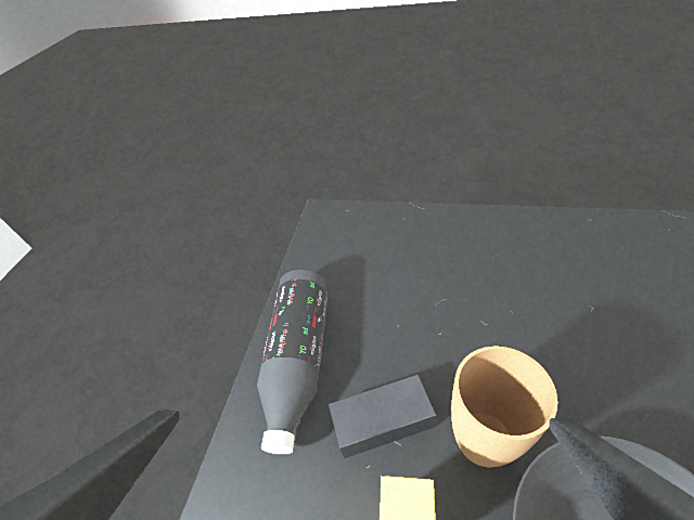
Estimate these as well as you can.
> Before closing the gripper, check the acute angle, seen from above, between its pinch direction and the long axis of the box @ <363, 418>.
18°
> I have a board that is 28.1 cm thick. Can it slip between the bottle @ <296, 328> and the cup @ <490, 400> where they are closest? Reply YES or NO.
NO
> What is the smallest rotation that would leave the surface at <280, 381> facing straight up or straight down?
26°
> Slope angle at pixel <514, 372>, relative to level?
89°
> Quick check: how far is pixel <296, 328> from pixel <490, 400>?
21.2 cm
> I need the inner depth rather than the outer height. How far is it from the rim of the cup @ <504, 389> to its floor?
11.3 cm
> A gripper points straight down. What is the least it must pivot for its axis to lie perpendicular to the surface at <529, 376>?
89°
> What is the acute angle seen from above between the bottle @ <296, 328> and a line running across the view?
87°
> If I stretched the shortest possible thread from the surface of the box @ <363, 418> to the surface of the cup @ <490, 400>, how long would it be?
1.5 cm
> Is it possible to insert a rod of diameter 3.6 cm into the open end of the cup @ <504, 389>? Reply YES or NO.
YES
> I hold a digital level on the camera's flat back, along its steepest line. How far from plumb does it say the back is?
47°
